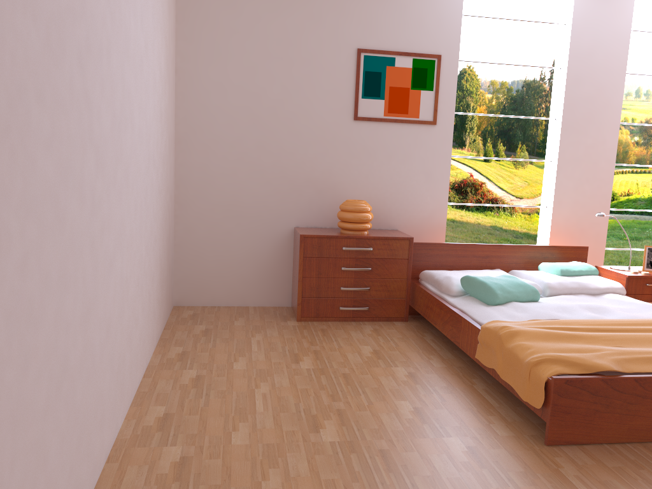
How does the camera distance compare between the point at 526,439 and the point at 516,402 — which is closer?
the point at 526,439

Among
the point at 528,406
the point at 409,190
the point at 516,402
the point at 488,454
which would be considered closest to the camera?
the point at 488,454

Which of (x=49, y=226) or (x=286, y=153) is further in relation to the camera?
(x=286, y=153)

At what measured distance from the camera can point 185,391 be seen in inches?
107

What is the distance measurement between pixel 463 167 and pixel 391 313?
3083 mm

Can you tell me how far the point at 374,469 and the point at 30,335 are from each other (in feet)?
4.41

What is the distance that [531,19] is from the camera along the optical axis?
6375 mm

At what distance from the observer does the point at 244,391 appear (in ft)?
8.99

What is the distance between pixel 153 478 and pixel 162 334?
1654 millimetres

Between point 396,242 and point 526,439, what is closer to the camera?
point 526,439

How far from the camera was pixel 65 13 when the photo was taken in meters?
1.47

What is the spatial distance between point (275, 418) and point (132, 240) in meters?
1.01

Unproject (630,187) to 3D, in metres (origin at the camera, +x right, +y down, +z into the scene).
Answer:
(3.51, -0.66, 6.52)

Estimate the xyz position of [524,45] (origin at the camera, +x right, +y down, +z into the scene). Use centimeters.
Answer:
(226, -226, 642)

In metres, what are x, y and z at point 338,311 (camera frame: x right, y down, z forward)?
(0.09, 0.47, 4.01)

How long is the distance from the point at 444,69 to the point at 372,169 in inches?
36.5

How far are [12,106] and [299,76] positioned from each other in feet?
10.4

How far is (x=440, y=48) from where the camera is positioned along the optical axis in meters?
4.25

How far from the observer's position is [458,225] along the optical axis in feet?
21.9

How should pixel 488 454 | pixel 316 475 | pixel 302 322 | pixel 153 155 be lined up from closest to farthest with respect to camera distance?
pixel 316 475, pixel 488 454, pixel 153 155, pixel 302 322

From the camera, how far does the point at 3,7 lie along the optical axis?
3.58 ft

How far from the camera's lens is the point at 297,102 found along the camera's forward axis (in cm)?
415

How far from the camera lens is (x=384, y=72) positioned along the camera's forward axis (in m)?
4.21
